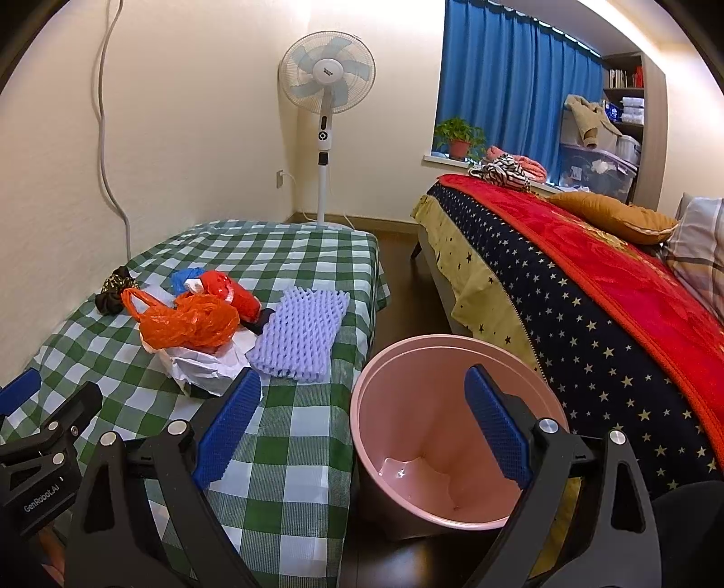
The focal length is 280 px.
Can you measure the spot at pixel (333,94) to the bed at pixel (588,317)? A rough figure will do. 1312 millimetres
Depth to the pink bin at pixel (453,434), please. A rough figure will do. 397 millimetres
Give the depth of the bed at pixel (588,317) relative to the camera. A rough figure will do. 232 millimetres
If you measured from the camera, would the spot at pixel (211,149) or the spot at pixel (441,354) be closer? the spot at pixel (441,354)
